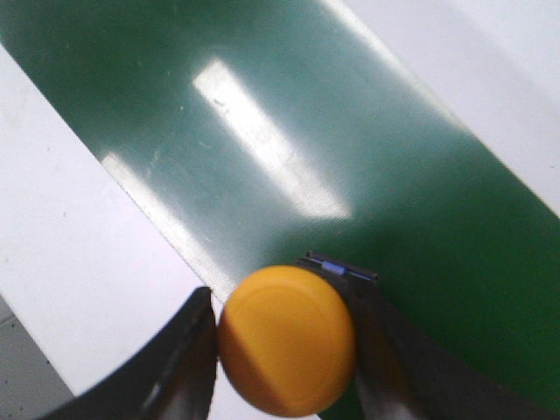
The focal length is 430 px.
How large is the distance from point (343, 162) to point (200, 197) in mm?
77

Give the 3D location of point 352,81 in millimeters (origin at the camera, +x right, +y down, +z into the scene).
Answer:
(38, -60, 221)

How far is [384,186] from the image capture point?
21.5 cm

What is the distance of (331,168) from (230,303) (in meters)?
0.126

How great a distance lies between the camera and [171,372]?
0.074 meters

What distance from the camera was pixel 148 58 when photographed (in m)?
0.239

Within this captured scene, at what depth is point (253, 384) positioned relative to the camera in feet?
0.336

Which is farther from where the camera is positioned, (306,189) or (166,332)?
(306,189)

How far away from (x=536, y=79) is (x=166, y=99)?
23.0cm

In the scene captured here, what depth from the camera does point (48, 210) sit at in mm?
318

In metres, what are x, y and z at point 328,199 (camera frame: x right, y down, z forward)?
(0.026, 0.000, 0.219)

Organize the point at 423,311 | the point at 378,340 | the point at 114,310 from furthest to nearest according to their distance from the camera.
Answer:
the point at 114,310 > the point at 423,311 > the point at 378,340

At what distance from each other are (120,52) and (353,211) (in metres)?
0.155

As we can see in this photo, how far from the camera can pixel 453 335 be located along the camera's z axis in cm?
20.7

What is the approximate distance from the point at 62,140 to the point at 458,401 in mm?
324

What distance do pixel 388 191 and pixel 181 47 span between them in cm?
13.5

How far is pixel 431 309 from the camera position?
208 mm

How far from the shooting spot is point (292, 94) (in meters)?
0.226

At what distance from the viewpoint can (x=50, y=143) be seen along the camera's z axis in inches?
12.62

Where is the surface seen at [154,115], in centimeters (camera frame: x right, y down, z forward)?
(-6.7, -4.6, 23.6)

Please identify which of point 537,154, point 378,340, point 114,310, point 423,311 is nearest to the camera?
point 378,340

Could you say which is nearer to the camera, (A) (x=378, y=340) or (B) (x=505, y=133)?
(A) (x=378, y=340)
